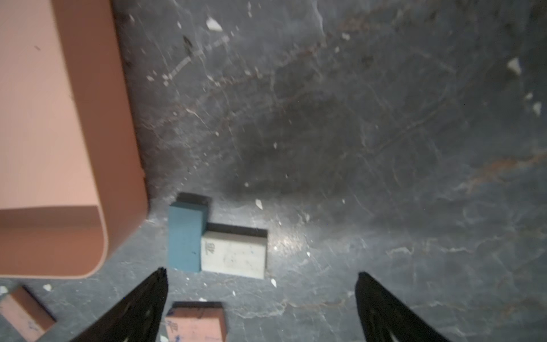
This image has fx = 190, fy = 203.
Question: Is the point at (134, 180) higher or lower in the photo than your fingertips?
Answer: Higher

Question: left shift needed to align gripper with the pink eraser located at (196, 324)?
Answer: Yes

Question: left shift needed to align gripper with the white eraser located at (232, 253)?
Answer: Yes

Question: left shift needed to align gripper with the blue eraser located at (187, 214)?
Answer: Yes

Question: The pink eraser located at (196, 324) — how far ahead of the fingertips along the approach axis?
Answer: 1.9 cm

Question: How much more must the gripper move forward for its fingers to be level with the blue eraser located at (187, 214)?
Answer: 4.1 cm

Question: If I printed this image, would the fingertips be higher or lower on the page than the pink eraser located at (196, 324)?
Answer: Higher

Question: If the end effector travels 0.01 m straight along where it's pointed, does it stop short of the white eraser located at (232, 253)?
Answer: Yes

